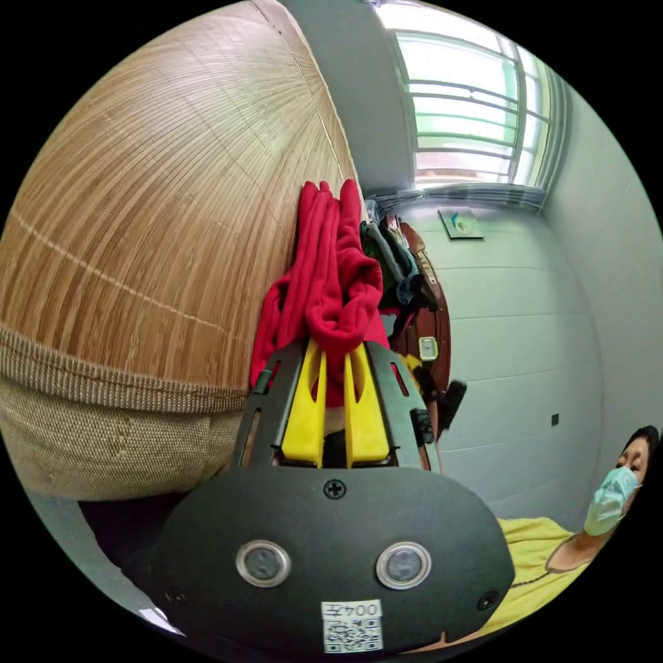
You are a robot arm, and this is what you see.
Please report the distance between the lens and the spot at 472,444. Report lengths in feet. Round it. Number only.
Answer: 4
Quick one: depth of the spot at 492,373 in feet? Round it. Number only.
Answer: 5
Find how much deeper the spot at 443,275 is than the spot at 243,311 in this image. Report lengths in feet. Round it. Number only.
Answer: 6
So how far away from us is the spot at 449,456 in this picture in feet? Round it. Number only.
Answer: 5
